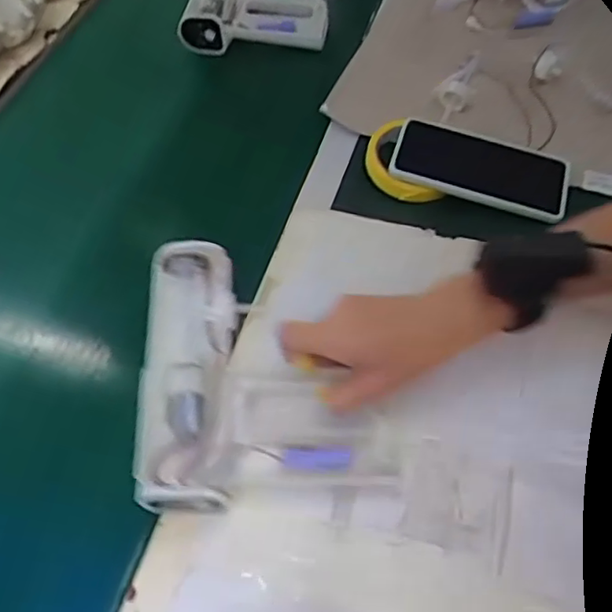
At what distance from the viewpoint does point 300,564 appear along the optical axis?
0.43 m

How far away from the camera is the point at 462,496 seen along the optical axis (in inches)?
17.62

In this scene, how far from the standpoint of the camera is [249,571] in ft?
1.41

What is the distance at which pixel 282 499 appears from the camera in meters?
0.45

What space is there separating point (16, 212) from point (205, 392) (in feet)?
5.32

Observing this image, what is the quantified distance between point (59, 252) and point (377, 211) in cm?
165.0

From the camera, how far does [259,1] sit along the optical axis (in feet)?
2.71

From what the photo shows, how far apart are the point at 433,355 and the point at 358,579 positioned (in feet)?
0.53

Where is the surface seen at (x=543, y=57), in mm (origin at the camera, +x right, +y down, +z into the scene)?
(257, -268, 679)

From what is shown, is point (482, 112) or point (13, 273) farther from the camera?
point (13, 273)

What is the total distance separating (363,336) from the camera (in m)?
0.43

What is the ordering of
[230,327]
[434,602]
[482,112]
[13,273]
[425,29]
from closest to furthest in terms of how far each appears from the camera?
1. [434,602]
2. [230,327]
3. [482,112]
4. [425,29]
5. [13,273]

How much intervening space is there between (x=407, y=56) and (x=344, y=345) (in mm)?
485

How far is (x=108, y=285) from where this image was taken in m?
2.13

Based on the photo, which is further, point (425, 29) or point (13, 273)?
point (13, 273)

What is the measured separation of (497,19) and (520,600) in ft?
2.10

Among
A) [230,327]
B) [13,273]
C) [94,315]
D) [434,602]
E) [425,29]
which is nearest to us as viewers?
[434,602]

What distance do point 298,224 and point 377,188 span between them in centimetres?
8.9

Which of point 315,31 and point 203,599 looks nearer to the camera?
point 203,599

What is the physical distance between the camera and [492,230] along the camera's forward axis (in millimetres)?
577

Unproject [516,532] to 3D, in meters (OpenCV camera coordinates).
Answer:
(0.145, 0.156, 0.433)

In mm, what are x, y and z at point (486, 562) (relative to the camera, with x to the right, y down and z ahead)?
(122, 174, 424)

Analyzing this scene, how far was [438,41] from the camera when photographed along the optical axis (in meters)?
0.77
